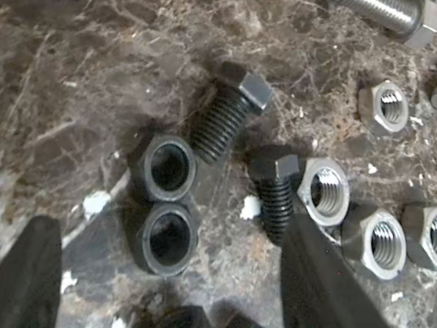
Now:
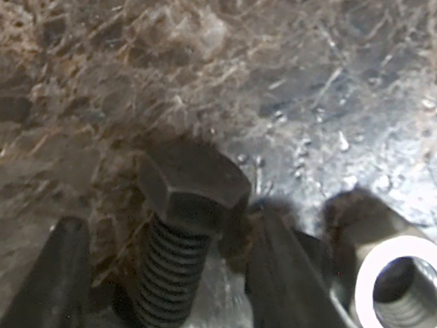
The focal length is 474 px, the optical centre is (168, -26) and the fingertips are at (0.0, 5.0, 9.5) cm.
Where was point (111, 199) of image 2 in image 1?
[183, 89]
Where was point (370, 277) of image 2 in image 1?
[311, 178]
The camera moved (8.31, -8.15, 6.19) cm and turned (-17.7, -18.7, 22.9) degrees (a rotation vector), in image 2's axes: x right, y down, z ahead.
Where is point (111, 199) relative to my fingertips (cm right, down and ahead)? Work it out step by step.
Same point in image 1: (183, 89)
Lens distortion: small
Without the rotation = (183, 89) rotated by (17.7, 18.7, -22.9) degrees = (357, -102)
Disparity in y = -102 - 199 = -301 px
Pixels from centre = -102 - (-26) = -76 px
Depth = (focal length · move down - pixels from centre · move ahead) / disparity = (474 · (-8.15) - (-76) · 6.19) / (-301) = (-3863.1 - (-470.44)) / (-301) = -3392.66 / (-301) = 11.3 cm
Right of the camera ≈ -1.4 cm
Down from the camera ≈ 5.0 cm
From the fingertips = (right, down, depth) - fingertips = (-1.4, 5.0, 11.3) - (0.0, 5.0, 9.5) = (-1.4, 0.0, 1.8) cm
Between the fingers? no
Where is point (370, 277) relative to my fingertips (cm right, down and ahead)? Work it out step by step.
Same point in image 1: (311, 178)
Lens distortion: small
Without the rotation = (311, 178) rotated by (17.7, 18.7, -22.9) degrees = (537, -66)
Disparity in y = -66 - 277 = -343 px
Pixels from centre = -66 - (-26) = -40 px
Depth = (focal length · move down - pixels from centre · move ahead) / disparity = (474 · (-8.15) - (-40) · 6.19) / (-343) = (-3863.1 - (-247.6)) / (-343) = -3615.5 / (-343) = 10.5 cm
Right of the camera ≈ 4.5 cm
Down from the camera ≈ 6.3 cm
From the fingertips = (right, down, depth) - fingertips = (4.5, 6.3, 10.5) - (0.0, 5.0, 9.5) = (4.5, 1.3, 1.0) cm
Between the fingers? maybe
